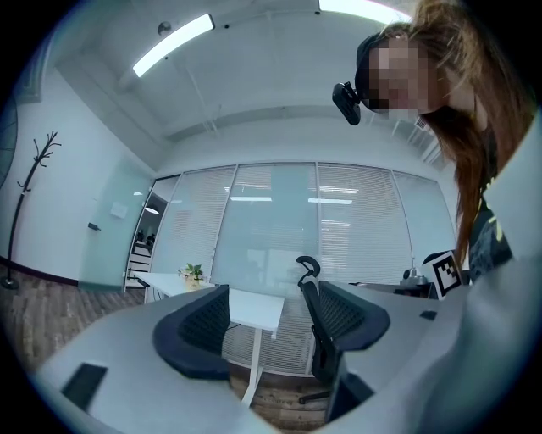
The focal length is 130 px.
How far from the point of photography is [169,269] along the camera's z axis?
1.303m

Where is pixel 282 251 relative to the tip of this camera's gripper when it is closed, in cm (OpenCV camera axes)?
(8.9, 26.3, 109.7)

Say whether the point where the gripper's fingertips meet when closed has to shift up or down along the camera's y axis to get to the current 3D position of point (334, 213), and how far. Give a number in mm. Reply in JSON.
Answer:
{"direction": "up", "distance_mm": 109}

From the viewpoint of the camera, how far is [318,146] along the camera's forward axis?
161.2 centimetres

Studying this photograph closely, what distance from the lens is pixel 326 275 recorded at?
3.485 ft

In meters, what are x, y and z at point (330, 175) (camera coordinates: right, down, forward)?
(0.704, -0.516, 1.422)

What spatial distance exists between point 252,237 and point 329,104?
221.3cm

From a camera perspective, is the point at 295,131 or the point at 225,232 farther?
the point at 295,131

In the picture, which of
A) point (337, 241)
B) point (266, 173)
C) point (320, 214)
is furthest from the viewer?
point (266, 173)

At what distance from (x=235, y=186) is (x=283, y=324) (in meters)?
1.614

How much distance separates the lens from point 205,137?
217.6cm

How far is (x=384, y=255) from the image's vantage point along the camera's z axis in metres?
1.018

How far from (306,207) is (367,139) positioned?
1654 mm

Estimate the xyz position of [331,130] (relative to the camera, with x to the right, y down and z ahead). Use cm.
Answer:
(95.1, -141.0, 171.1)

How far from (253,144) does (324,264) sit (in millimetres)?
1899

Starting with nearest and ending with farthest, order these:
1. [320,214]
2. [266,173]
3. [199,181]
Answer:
[320,214], [266,173], [199,181]

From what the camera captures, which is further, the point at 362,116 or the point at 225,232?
the point at 362,116

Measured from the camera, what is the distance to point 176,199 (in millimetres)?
1703

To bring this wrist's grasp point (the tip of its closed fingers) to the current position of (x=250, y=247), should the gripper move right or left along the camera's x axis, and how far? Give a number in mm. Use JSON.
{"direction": "left", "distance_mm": 232}

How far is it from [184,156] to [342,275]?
10.215 feet

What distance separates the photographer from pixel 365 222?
1169mm

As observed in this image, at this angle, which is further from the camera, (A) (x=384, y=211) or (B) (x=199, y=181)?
(B) (x=199, y=181)

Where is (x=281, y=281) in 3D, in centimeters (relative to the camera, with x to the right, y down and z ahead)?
(8.5, 58.5, 110.6)

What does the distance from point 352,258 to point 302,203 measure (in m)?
0.753

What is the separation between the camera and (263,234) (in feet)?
4.250

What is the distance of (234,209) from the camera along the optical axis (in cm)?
145.7

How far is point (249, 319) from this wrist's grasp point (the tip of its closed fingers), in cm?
64.8
